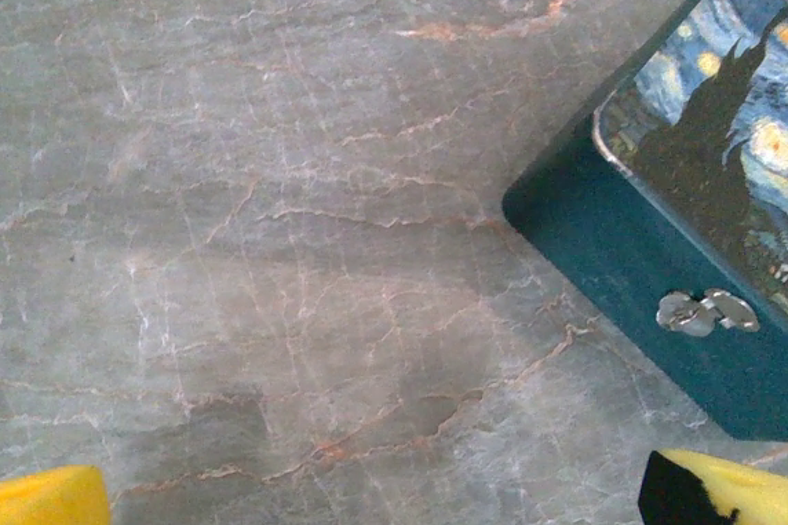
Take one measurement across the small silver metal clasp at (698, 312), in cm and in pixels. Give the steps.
Physical span ~ 3.8 cm
Edge pixels: (656, 316), (752, 309)
Span in pixels = sqrt((752 - 656)**2 + (316 - 309)**2) = 96 px
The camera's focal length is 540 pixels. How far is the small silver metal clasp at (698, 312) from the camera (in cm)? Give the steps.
Distance from the camera = focal length * physical span / span in pixels = 540 * 3.8 / 96 = 21.4 cm
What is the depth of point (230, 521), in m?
0.199
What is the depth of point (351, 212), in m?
0.240
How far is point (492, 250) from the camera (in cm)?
25.2
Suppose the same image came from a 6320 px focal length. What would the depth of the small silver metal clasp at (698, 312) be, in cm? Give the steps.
Distance from the camera = focal length * physical span / span in pixels = 6320 * 3.8 / 96 = 250.2 cm
